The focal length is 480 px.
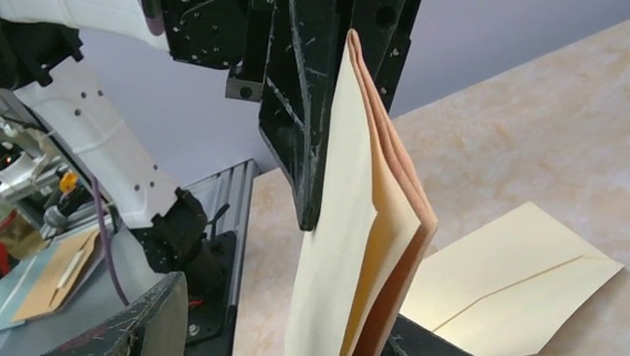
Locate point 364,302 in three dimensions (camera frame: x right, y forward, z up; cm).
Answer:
(0.9, 8.8, -2.3)

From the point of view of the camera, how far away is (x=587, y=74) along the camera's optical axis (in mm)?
667

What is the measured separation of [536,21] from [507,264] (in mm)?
476

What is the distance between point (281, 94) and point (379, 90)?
0.147ft

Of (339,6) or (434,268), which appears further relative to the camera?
(434,268)

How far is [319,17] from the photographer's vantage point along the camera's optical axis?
0.18 metres

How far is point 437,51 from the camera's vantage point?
805mm

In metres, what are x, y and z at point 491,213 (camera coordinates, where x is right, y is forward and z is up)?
(0.191, 0.540, -0.040)

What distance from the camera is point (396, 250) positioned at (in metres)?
0.08

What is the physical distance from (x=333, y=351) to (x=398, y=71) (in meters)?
0.15

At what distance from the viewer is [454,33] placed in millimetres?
792

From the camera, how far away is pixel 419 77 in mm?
828

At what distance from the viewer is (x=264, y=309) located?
1.874ft

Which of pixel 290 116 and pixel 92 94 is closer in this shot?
pixel 290 116

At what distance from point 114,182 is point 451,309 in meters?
0.37

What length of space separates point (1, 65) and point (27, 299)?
1.901 feet

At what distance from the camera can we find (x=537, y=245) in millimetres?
478

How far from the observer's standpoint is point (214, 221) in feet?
2.40

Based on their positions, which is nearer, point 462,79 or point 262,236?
point 262,236

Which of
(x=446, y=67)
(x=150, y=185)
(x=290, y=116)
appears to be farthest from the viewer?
(x=446, y=67)

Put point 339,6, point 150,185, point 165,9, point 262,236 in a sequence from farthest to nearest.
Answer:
point 262,236 → point 150,185 → point 165,9 → point 339,6

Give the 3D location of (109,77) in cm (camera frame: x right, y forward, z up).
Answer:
(-35.1, 79.9, 17.0)

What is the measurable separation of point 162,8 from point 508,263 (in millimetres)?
384
